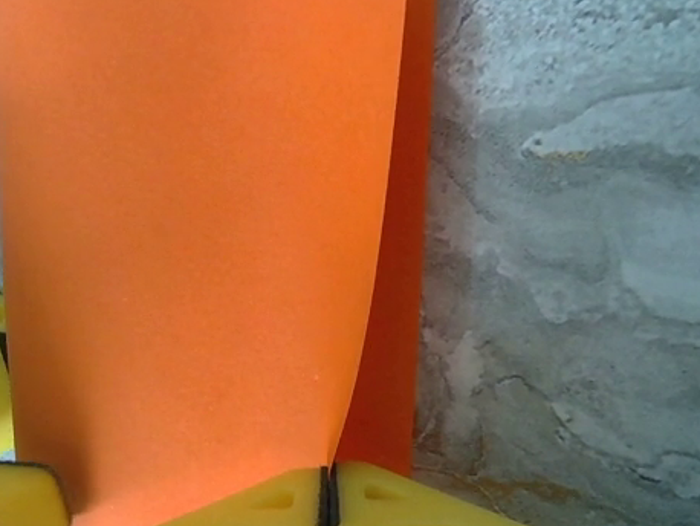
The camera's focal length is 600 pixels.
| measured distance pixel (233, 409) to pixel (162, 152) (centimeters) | 4.6 |
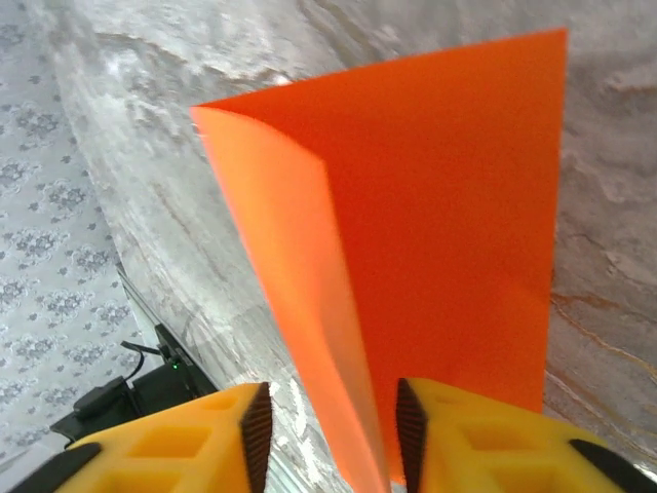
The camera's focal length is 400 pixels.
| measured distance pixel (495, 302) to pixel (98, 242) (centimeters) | 72.4 |
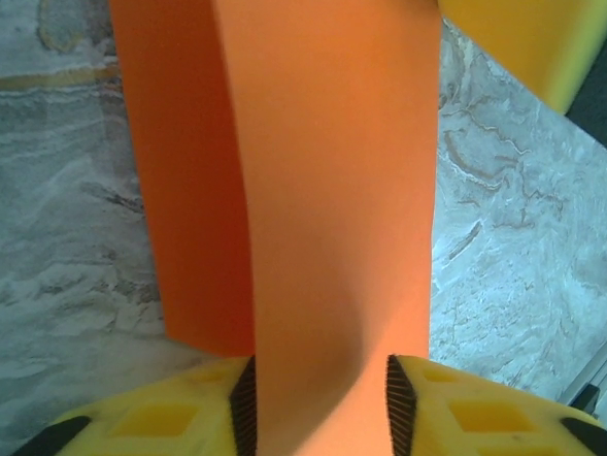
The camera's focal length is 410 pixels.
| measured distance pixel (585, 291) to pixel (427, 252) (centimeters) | 24.8 |
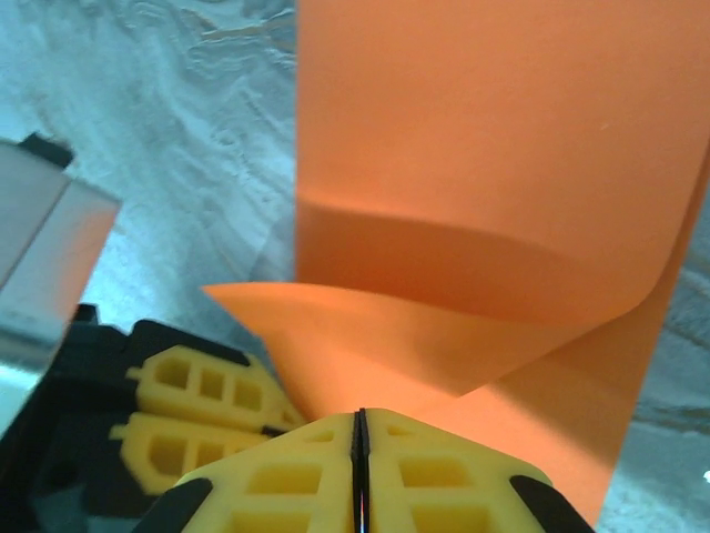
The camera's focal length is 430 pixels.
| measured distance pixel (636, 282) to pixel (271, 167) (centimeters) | 10.5 |
